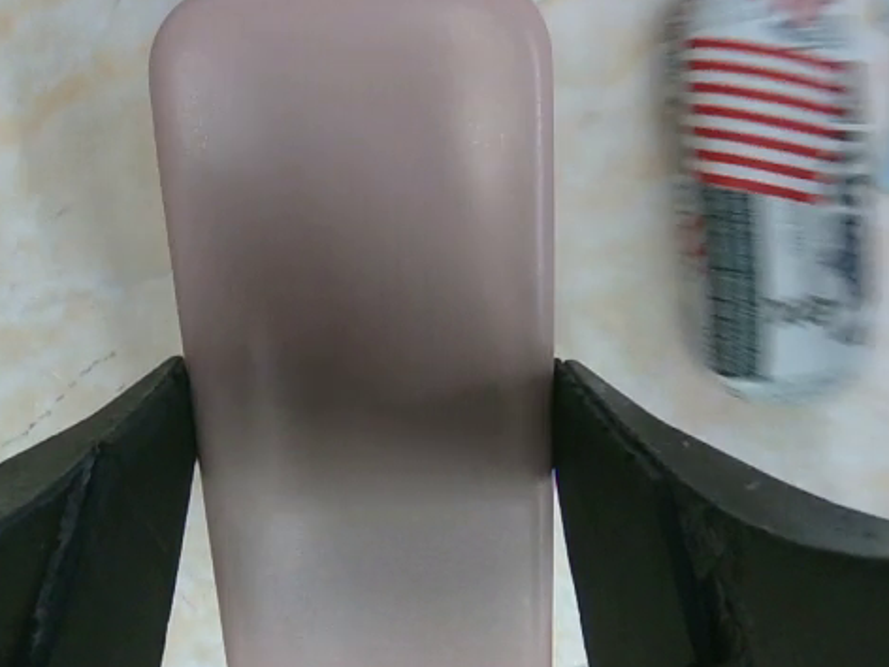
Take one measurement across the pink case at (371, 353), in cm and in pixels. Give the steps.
Real span ≈ 6.9 cm
Edge pixels: (185, 353), (552, 353)
Apparent span = 552 - 185 = 367 px
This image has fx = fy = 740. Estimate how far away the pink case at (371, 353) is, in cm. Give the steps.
Depth = focal length * real span / apparent span = 740 * 6.9 / 367 = 13.9 cm
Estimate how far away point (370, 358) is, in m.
0.136
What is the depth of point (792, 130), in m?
0.257
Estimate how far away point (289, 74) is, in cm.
12.6
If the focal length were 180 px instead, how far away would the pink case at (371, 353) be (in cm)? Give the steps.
Depth = focal length * real span / apparent span = 180 * 6.9 / 367 = 3.4 cm
